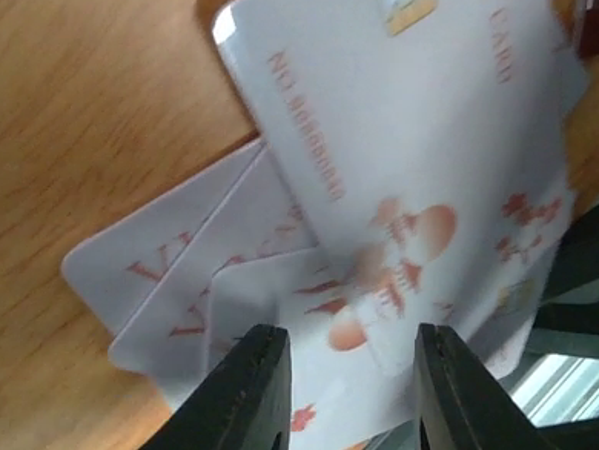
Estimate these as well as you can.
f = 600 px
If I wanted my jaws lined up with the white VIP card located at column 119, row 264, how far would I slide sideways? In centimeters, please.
3.1 cm to the left.
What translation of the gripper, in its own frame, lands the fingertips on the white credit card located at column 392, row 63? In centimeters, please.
0.6 cm to the right, 4.3 cm up, 1.6 cm forward.
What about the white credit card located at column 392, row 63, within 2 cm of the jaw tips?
No.
